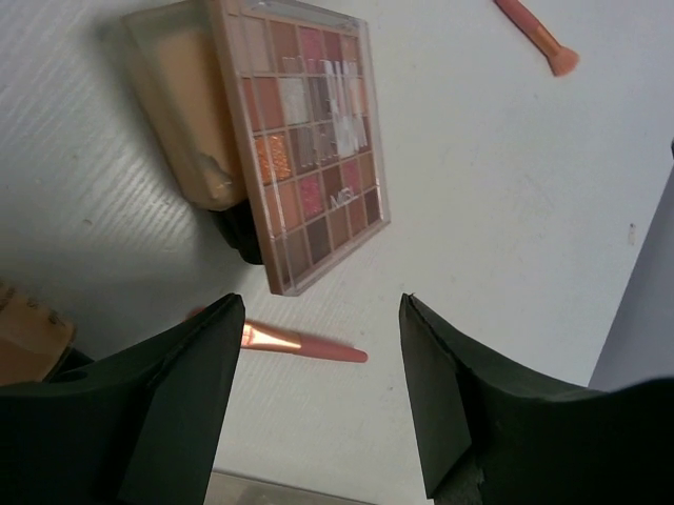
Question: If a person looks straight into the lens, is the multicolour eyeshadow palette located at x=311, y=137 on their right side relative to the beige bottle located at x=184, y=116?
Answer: no

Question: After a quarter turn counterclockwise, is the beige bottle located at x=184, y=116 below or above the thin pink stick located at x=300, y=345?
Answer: below

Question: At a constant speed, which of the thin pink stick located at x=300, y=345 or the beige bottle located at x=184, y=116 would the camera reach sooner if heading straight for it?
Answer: the beige bottle

